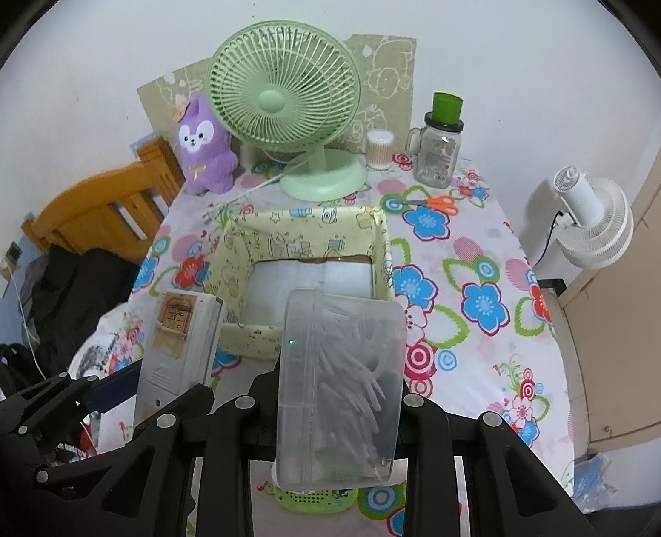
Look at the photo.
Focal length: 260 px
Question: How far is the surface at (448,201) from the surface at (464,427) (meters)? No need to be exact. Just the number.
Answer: 0.46

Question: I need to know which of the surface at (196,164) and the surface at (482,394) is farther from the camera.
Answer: surface at (196,164)

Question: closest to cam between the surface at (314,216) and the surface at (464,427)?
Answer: surface at (464,427)

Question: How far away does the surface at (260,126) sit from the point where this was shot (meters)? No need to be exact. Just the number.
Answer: 0.32

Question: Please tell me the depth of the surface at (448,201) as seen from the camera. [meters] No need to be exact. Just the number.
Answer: 0.45

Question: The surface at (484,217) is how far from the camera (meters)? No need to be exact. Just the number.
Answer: 0.42

